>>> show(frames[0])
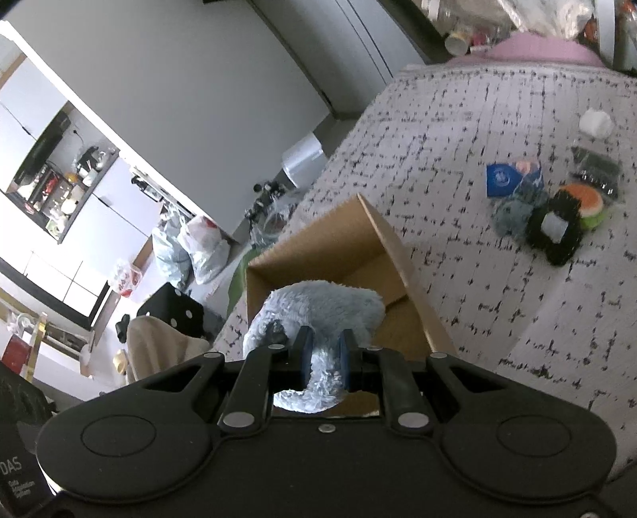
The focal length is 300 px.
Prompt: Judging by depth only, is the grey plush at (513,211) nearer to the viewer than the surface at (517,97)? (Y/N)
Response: Y

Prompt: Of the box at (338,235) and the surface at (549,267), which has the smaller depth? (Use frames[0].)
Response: The surface at (549,267), it seems.

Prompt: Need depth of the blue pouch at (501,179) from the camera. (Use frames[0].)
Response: Roughly 28.1 cm from the viewpoint.

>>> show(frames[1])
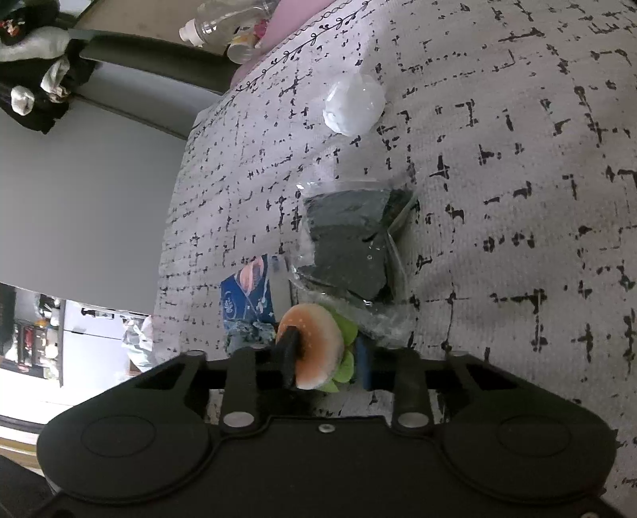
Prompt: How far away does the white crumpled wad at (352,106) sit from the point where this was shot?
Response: About 16.1 cm.

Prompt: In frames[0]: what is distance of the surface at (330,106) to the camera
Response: That's 153.4 cm.

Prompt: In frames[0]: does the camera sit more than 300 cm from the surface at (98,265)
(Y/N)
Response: N

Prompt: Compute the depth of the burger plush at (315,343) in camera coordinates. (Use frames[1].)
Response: Approximately 13.0 cm.

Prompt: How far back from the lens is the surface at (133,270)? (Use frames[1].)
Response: Maybe 114.7 cm.

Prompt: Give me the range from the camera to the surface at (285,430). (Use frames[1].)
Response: That's 5.4 cm.

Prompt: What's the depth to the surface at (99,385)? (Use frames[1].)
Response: 181.7 cm, roughly.

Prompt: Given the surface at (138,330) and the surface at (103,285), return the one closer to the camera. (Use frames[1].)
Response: The surface at (103,285), I think.

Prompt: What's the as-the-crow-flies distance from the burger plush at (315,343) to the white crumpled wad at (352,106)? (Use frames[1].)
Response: It comes to 13.5 cm.

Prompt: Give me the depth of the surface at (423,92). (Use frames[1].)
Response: The depth is 15.1 cm.

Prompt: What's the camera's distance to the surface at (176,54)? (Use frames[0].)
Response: Around 90.5 cm.

